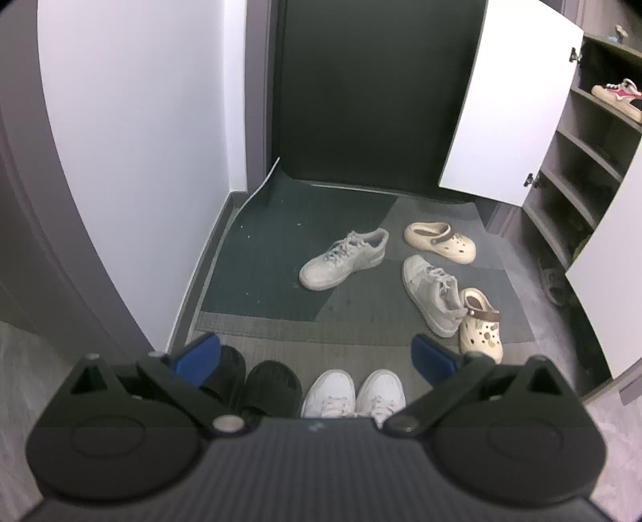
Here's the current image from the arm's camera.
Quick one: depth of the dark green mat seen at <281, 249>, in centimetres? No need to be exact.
~91 cm.
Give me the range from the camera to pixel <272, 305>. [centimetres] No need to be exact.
~77 cm.
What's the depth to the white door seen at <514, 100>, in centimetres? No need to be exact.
~71 cm.
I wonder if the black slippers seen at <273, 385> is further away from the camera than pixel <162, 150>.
Yes.
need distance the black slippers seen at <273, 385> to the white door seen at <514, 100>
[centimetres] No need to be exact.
~107 cm.
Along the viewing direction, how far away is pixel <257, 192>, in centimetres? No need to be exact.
~100 cm.
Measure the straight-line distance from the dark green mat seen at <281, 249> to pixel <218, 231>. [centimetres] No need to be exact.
~20 cm.
